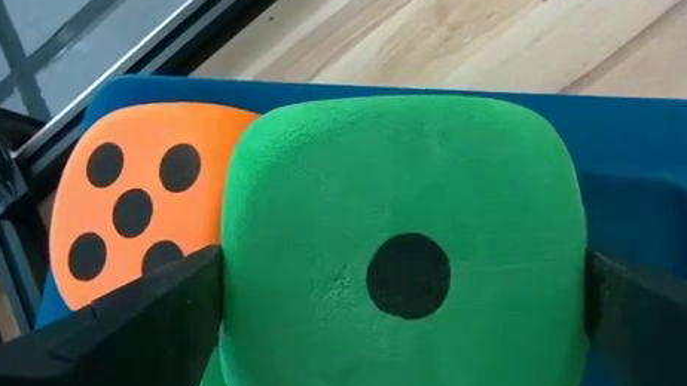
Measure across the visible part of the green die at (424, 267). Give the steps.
Actual size ≈ 7.3 cm
Opposite edges: (224, 269), (581, 267)
Size in the image = √((581 − 224)² + (269 − 267)²) = 357 px
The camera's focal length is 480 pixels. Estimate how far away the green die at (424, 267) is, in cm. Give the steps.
Distance from the camera = focal length × actual size ÷ size in the image = 480 × 7.3 ÷ 357 = 9.8 cm
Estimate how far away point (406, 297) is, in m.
0.096
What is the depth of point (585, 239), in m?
0.100
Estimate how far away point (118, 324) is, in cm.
6.8
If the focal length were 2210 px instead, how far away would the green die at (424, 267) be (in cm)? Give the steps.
Distance from the camera = focal length × actual size ÷ size in the image = 2210 × 7.3 ÷ 357 = 45.2 cm
